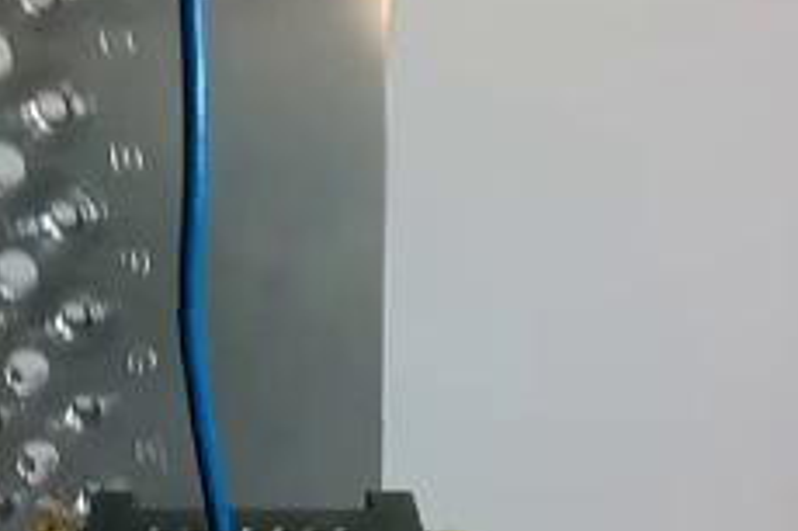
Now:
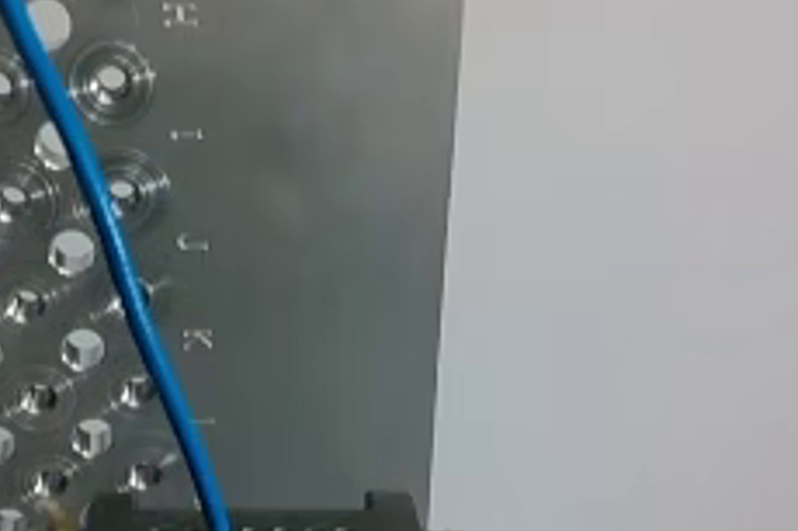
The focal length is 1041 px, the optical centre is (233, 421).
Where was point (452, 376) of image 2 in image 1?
out of view
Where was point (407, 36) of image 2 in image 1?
[337, 457]
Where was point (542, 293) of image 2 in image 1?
out of view
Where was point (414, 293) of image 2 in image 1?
out of view
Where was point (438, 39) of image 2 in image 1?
[363, 459]
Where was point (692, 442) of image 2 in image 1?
out of view
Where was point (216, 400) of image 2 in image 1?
out of view
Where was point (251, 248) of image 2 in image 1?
out of view
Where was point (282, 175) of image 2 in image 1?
out of view
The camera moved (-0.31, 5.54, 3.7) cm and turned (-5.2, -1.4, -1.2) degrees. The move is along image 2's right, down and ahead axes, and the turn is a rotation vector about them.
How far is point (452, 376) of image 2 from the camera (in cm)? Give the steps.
In image 1: out of view, so can't triangulate
Depth ≈ 22.3 cm
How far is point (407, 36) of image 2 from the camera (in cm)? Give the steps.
In image 1: (337, 457)
Lens distortion: small
With the camera's turn undone = (337, 457) rotated by (5.2, 1.4, 1.2) degrees = (363, 365)
Disparity in y = 365 - 36 = 329 px
Pixels from centre = 365 - 421 = -56 px
Depth = (focal length · move down - pixels from centre · move ahead) / disparity = (1041 · 5.54 - (-56) · 3.7) / 329 = (5767.14 - (-207.2)) / 329 = 5974.34 / 329 = 18.2 cm
